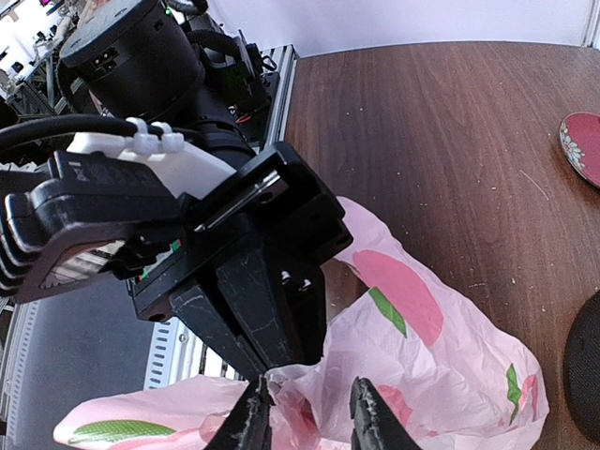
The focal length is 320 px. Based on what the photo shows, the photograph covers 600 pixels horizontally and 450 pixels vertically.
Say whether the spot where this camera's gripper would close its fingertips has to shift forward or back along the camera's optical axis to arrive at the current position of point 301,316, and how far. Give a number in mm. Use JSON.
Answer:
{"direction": "forward", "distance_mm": 40}

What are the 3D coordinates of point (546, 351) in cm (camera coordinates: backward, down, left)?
(-24.2, 13.1, -24.7)

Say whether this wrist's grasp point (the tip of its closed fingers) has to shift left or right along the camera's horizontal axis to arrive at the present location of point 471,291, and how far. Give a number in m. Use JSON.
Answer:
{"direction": "right", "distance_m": 0.174}

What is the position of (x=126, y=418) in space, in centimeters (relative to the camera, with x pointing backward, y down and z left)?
(-8.4, 6.8, 6.2)

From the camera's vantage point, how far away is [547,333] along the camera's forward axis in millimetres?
250

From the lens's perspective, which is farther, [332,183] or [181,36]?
[332,183]

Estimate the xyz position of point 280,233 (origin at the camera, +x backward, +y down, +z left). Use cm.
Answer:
(-13.4, 0.5, 1.0)

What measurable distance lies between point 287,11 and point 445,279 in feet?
1.936

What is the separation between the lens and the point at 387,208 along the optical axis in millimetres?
375

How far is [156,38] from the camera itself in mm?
111

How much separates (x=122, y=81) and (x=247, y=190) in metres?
0.078

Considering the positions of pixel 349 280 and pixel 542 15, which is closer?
pixel 349 280

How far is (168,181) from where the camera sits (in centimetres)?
9.6

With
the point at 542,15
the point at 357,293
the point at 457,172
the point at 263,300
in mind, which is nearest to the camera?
the point at 263,300

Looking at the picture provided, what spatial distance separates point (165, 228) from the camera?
3.04 inches

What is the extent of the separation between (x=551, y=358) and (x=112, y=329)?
0.552 meters

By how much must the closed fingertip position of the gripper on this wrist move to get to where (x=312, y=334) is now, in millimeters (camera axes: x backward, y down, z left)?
(-37, -8, -2)

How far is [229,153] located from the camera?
0.479 ft

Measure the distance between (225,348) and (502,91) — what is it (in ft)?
1.776

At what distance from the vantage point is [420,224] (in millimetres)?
353

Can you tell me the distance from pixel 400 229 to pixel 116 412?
0.330 meters

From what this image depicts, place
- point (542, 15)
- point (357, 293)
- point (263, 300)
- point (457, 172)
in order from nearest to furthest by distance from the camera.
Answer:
1. point (263, 300)
2. point (357, 293)
3. point (457, 172)
4. point (542, 15)

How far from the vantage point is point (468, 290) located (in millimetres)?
300

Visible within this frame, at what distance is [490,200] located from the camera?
0.342 m

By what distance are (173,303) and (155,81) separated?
0.321 ft

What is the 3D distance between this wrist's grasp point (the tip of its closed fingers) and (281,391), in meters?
0.011
